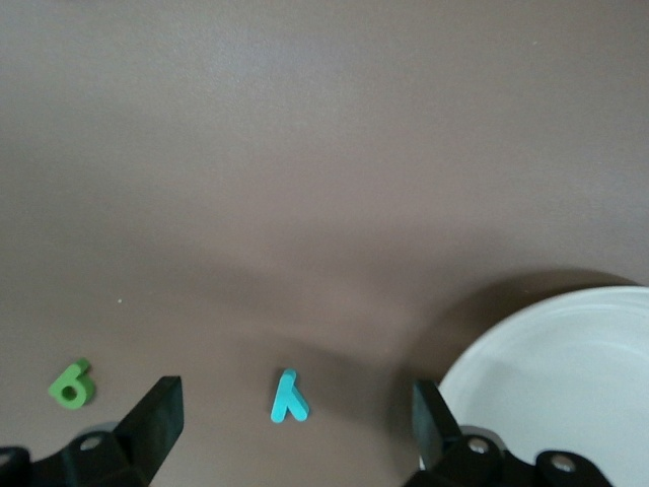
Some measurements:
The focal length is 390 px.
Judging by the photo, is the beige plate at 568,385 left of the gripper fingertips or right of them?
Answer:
right
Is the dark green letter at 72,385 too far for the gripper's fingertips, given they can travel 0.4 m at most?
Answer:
no
